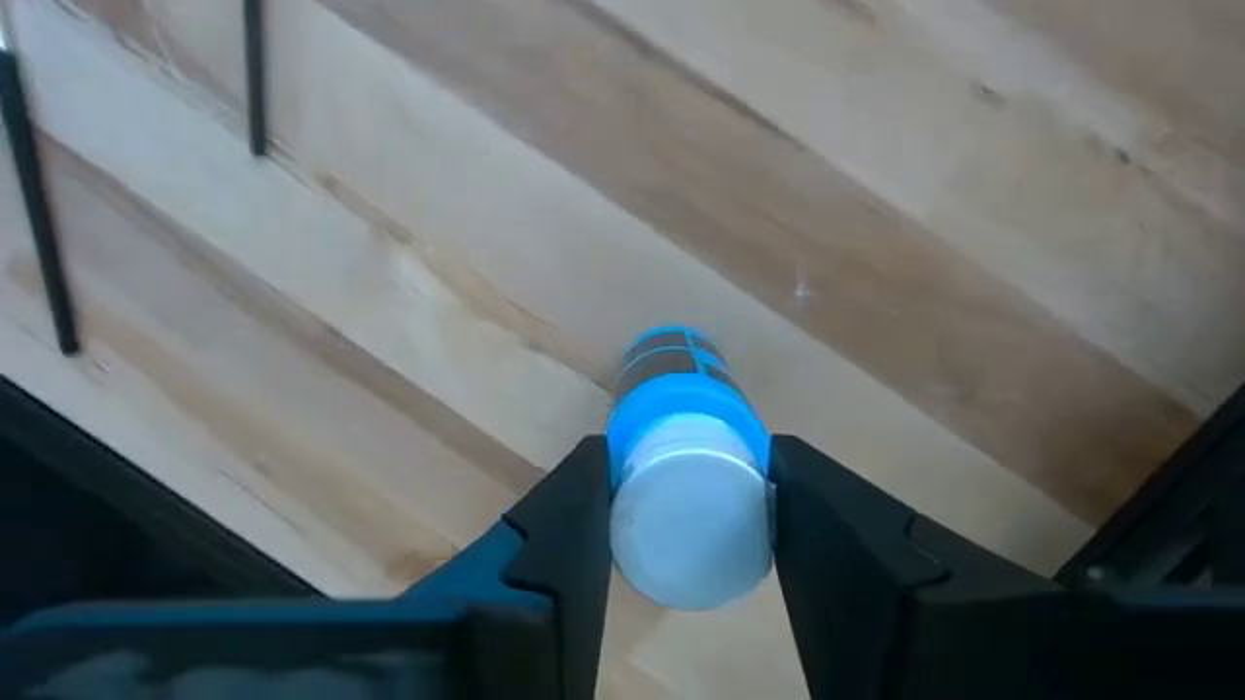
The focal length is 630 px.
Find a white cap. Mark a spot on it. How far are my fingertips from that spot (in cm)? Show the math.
Where the fingertips would meet: at (696, 456), depth ≈ 10.9 cm
White cap: at (689, 516), depth ≈ 9.3 cm
Forward = object depth - fingertip depth = 9.3 - 10.9 = -1.6 cm
Right of the fingertips ≈ -0.2 cm
Down from the fingertips ≈ 0.6 cm
Straight-line distance = √(forward² + right² + down²) = √((-1.6)² + (-0.2)² + 0.6²) = 1.7 cm
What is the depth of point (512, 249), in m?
0.200
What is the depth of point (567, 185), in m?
0.194
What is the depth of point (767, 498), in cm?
9.3
